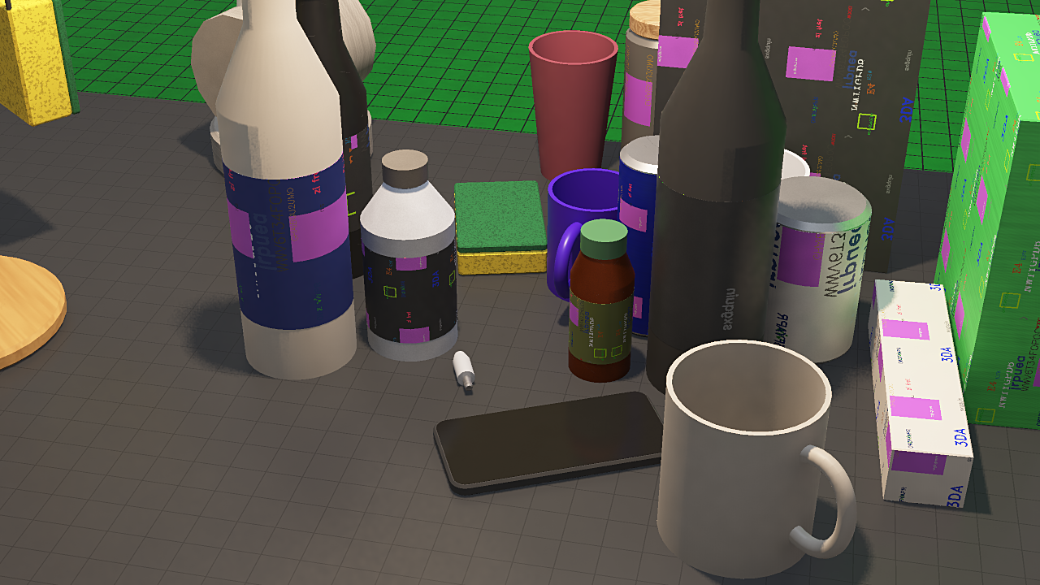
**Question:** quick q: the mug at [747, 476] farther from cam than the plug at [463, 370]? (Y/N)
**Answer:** N.

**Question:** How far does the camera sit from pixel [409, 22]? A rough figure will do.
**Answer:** 348 cm.

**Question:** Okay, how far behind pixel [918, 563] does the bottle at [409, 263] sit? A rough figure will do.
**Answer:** 13 cm.

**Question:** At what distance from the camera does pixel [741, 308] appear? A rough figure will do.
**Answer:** 89 cm.

